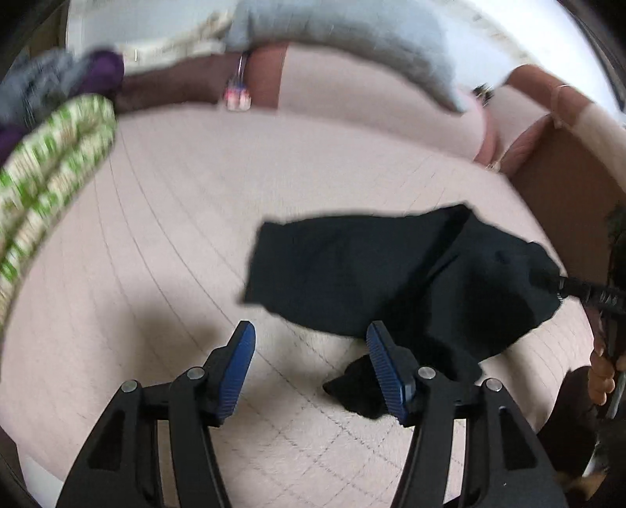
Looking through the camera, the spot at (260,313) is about 200 millimetres away.
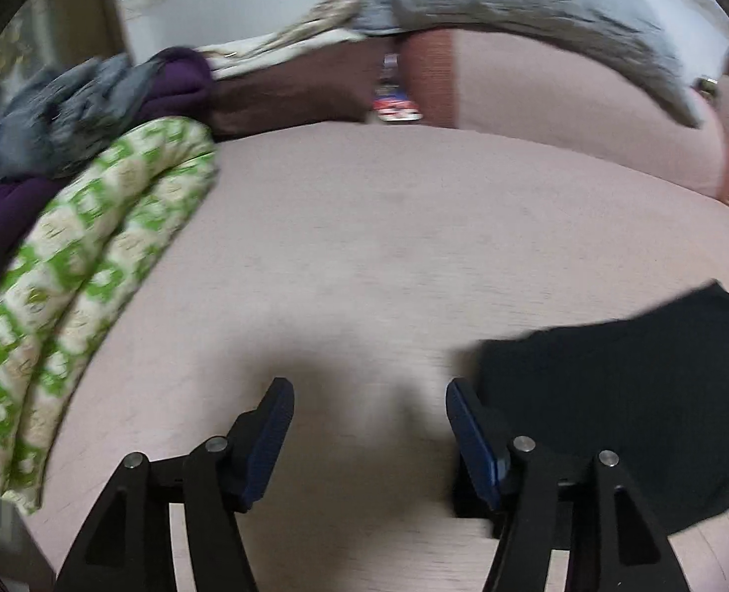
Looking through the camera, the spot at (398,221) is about 264 millimetres away.
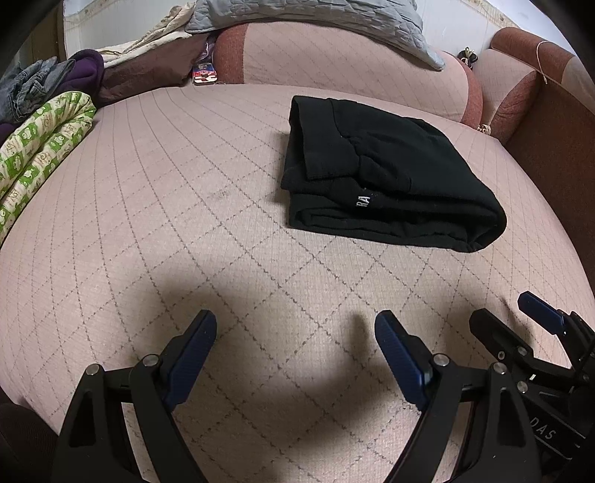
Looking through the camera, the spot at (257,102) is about 332 millimetres away.
